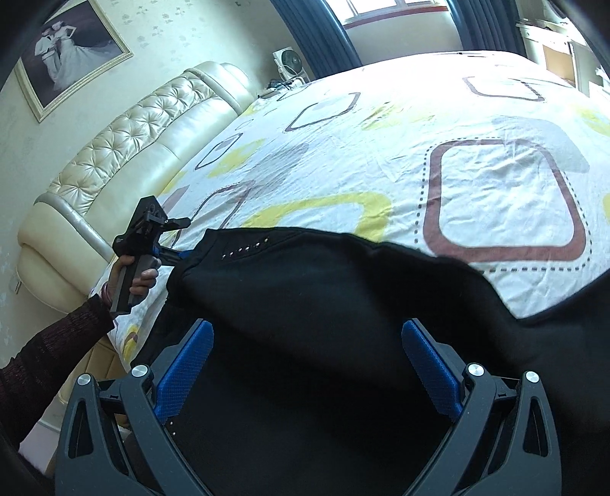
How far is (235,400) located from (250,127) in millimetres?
1094

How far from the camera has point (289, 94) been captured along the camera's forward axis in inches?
47.38

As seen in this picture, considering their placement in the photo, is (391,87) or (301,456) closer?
(301,456)

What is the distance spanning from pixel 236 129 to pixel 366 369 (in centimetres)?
128.4

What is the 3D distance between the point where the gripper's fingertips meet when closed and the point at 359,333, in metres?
0.05

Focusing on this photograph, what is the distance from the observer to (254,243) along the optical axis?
1.047 ft

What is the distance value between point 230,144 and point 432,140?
0.87 metres

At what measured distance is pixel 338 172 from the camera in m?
0.37

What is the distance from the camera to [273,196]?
0.41 meters

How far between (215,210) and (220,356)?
37.1 cm

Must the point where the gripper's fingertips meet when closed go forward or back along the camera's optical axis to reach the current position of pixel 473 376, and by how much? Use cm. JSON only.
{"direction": "back", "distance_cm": 7.0}

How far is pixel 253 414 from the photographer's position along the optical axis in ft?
0.58

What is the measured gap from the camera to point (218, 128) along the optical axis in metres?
1.26

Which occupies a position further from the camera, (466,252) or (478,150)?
(478,150)

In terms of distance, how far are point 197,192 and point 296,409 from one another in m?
0.71

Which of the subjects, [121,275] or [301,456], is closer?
[301,456]

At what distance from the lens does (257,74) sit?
1.82 m

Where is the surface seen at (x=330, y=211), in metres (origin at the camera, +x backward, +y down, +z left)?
(-0.313, -0.059, -0.030)

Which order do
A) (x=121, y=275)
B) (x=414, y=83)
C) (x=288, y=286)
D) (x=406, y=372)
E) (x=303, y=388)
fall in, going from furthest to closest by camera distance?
(x=414, y=83) → (x=121, y=275) → (x=288, y=286) → (x=303, y=388) → (x=406, y=372)

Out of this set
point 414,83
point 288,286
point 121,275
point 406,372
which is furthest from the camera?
point 414,83

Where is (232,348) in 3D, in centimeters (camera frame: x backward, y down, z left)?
(-23.1, 10.1, 8.2)

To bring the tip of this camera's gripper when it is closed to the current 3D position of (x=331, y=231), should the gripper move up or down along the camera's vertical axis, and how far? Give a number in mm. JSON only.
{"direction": "up", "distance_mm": 66}

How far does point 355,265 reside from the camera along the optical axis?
22.0cm

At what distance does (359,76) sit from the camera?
820 mm

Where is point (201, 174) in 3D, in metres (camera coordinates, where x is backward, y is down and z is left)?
(-0.824, -0.322, 0.428)

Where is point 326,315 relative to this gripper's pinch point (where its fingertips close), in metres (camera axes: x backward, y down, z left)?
(-0.052, 0.011, -0.014)

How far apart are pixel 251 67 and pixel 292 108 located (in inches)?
65.11
